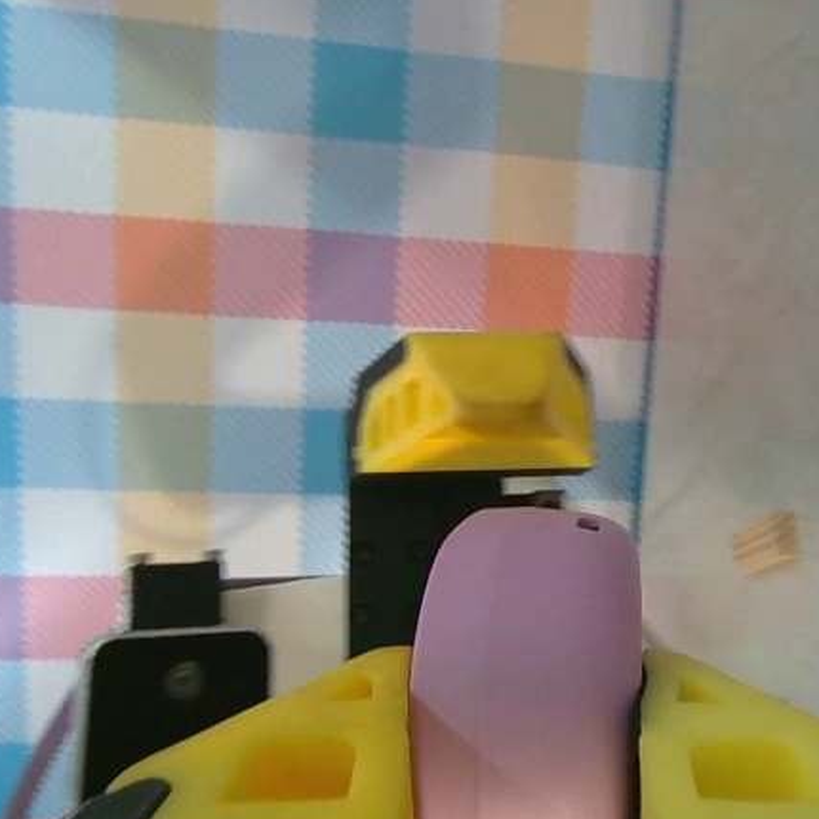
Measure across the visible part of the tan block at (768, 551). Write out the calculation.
True span ≈ 3.6 cm
Edges: (761, 517), (772, 571)
Span in the image = sqrt((772 - 761)^2 + (571 - 517)^2) = 55 px
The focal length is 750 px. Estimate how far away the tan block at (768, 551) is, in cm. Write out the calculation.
Distance from the camera = focal length * true span / span in the image = 750 * 3.6 / 55 = 49.1 cm
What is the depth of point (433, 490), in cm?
21.0
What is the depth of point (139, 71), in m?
0.674
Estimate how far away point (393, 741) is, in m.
0.070
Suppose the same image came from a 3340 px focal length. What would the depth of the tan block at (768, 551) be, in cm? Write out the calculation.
Distance from the camera = focal length * true span / span in the image = 3340 * 3.6 / 55 = 218.6 cm
